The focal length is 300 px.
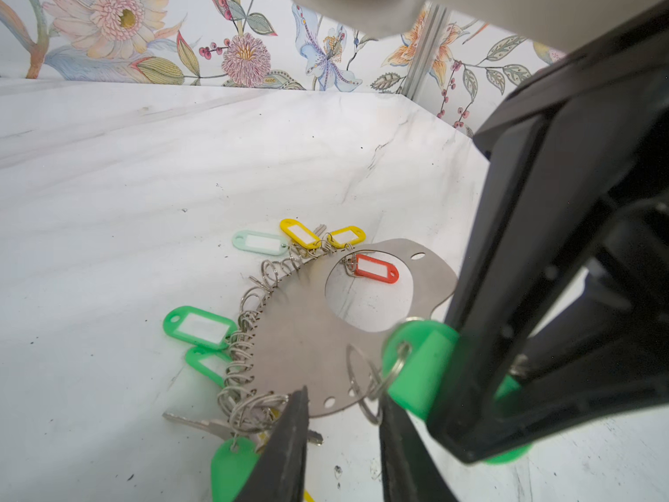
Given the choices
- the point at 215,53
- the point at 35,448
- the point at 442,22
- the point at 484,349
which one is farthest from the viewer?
the point at 442,22

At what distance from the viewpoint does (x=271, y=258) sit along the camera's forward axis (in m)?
0.26

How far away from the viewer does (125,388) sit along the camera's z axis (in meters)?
0.17

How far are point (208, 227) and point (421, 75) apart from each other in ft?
2.44

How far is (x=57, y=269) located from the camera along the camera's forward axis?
0.684ft

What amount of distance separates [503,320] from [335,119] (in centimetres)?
51.6

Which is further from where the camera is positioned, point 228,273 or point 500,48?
point 500,48

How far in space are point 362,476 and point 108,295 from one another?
0.634ft

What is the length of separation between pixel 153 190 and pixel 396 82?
704 mm

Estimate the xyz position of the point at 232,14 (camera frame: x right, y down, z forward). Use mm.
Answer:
(-165, -359, 472)

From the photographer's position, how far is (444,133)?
2.028 feet

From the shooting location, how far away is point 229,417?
0.16 metres

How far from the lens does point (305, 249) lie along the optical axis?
26.9cm

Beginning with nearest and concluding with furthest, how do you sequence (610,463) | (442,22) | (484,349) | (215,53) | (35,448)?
(484,349) < (35,448) < (610,463) < (215,53) < (442,22)

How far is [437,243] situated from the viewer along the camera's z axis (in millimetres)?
341

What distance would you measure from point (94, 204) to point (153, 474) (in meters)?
0.21

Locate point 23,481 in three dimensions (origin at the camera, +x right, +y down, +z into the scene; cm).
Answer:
(-13.7, 9.5, 13.9)

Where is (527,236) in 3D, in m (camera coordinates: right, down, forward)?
(0.041, -0.003, 0.060)

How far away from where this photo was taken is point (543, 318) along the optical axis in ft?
0.20

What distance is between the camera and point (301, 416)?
0.271 ft

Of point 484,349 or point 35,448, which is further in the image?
point 35,448

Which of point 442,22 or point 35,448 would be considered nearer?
point 35,448

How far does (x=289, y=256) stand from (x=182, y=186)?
132 mm
